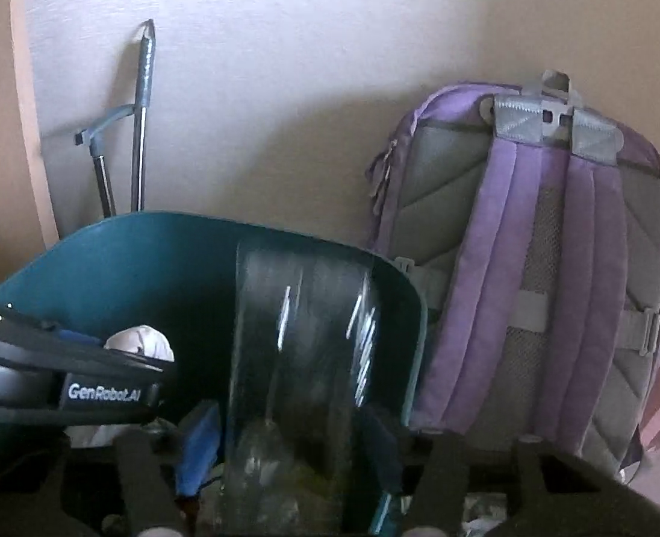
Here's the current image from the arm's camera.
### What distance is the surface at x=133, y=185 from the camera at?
~21.4 inches

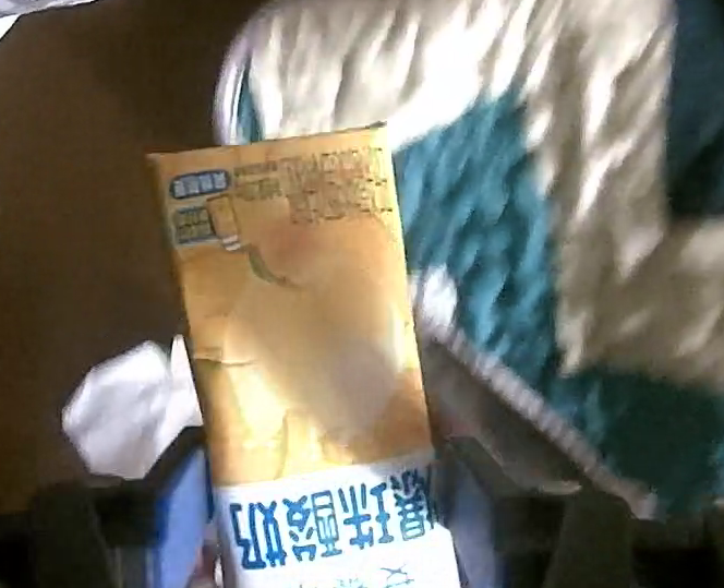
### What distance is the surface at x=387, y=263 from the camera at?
~5.3 inches

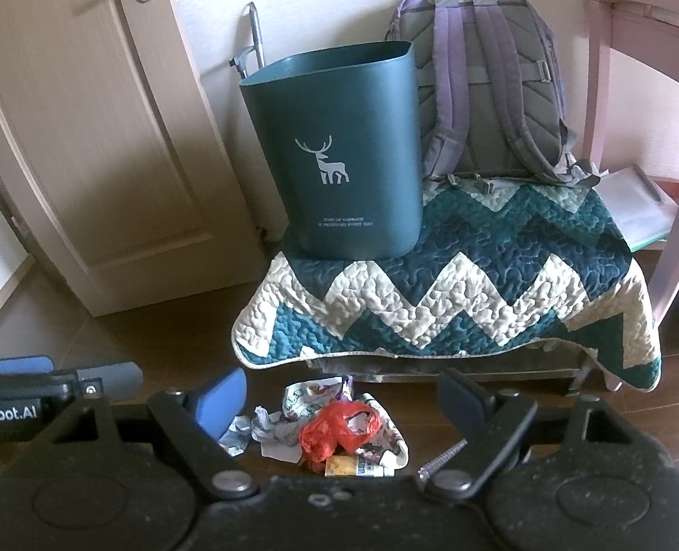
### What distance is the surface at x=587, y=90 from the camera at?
~26.7 inches

